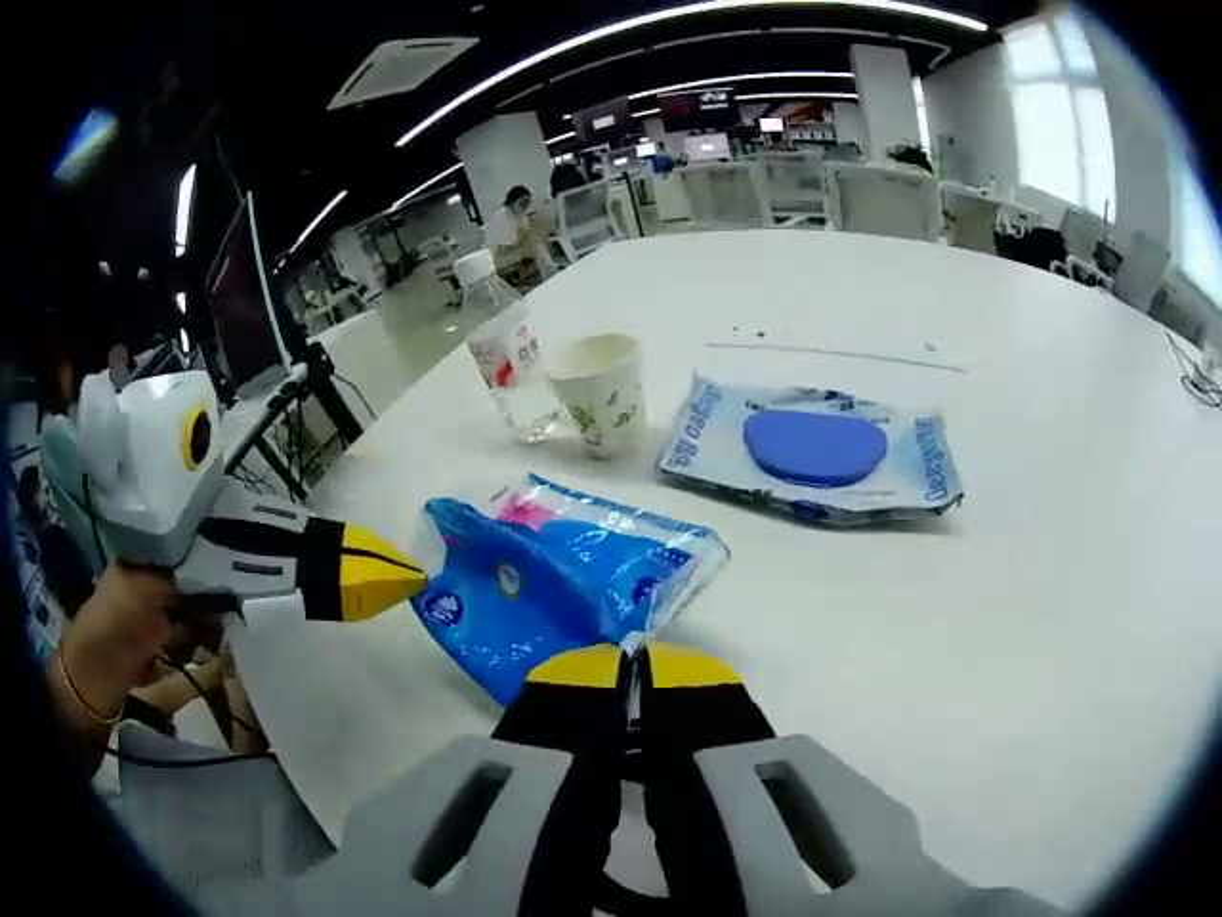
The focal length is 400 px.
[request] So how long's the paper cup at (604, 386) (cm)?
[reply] 9.7
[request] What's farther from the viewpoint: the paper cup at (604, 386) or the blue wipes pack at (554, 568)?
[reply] paper cup
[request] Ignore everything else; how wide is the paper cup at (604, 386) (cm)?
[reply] 6.0
